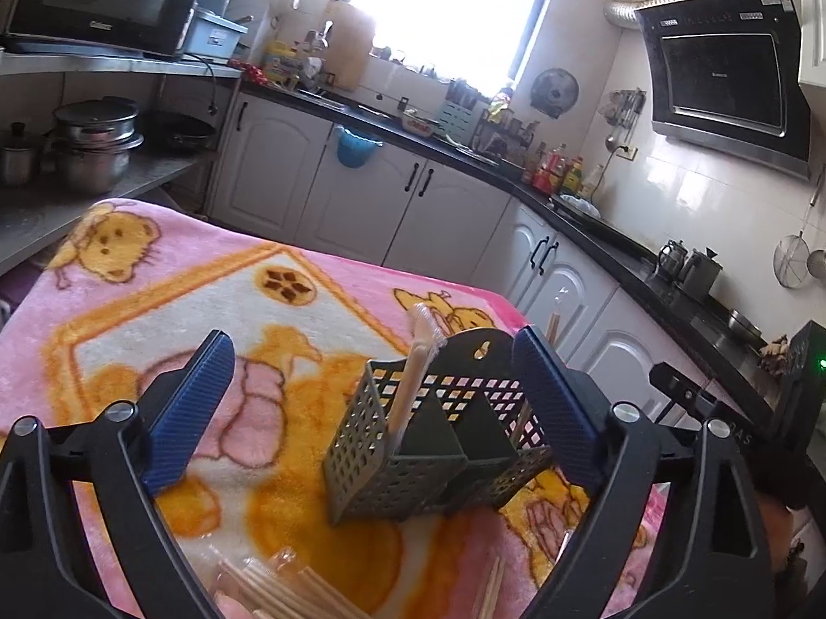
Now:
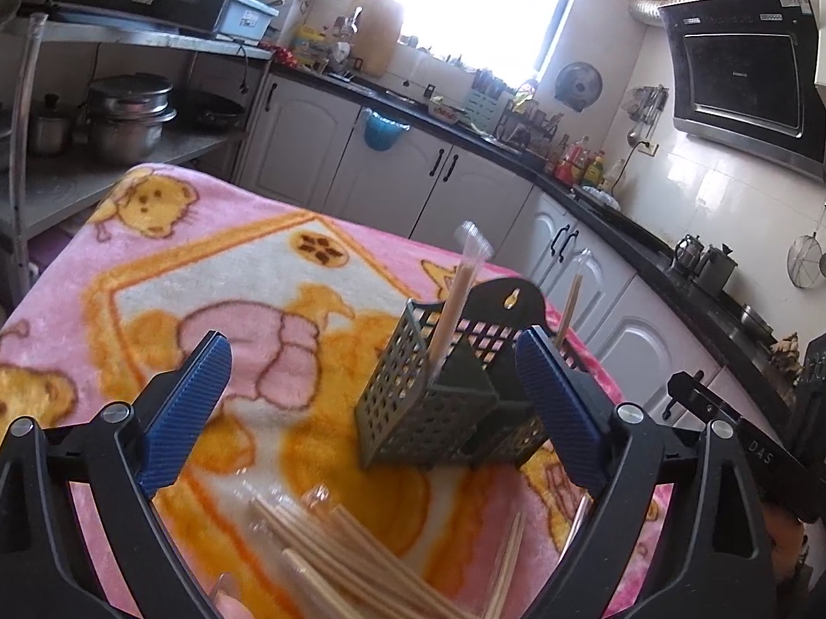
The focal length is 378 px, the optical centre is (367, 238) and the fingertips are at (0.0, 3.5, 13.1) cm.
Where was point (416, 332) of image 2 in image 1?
[375, 399]
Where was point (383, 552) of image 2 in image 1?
[354, 611]
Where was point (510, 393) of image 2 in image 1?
[481, 447]
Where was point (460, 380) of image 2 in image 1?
[425, 441]
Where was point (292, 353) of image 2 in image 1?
[256, 405]
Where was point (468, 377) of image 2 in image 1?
[435, 435]
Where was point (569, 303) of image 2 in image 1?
[550, 321]
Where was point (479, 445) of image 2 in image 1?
[453, 496]
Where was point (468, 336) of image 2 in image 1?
[436, 390]
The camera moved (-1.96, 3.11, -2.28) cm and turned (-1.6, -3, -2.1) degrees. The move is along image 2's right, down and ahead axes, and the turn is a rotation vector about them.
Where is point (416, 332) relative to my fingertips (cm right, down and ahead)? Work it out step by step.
In image 1: (375, 399)
Lens distortion: too large to triangulate
Depth: about 24.4 cm
Right of the camera: about 3.3 cm
Down from the camera: about 6.3 cm
From the fingertips = (right, down, depth) - fingertips = (3.3, 6.3, 24.4) - (0.0, 3.5, 13.1) = (3.3, 2.8, 11.3) cm
Would the fingertips close on that exact spot? no
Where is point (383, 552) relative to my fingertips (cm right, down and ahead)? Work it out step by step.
In image 1: (354, 611)
Lens distortion: too large to triangulate
Depth: about 18.2 cm
Right of the camera: about 1.0 cm
Down from the camera: about 20.6 cm
From the fingertips = (right, down, depth) - fingertips = (1.0, 20.6, 18.2) - (0.0, 3.5, 13.1) = (1.0, 17.1, 5.1) cm
Would the fingertips close on that exact spot? no
